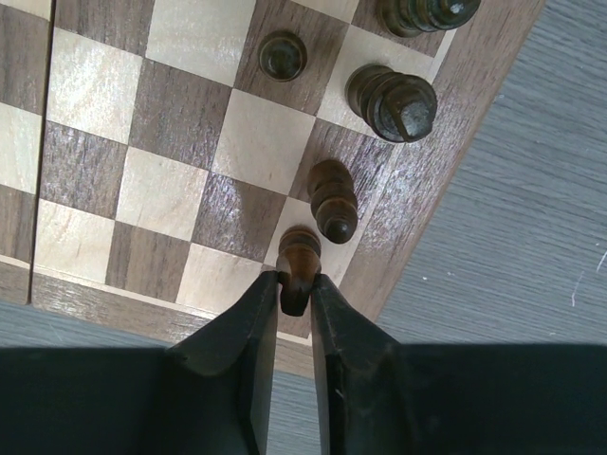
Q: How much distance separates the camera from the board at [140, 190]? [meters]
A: 0.151 m or so.
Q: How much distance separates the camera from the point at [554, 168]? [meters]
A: 0.176 m or so.
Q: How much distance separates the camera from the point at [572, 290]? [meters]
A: 0.203 m or so.
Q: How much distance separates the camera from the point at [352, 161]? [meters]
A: 0.148 m or so.
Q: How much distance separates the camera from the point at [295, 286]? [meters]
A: 0.138 m or so.
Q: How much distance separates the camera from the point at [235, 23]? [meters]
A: 0.129 m or so.
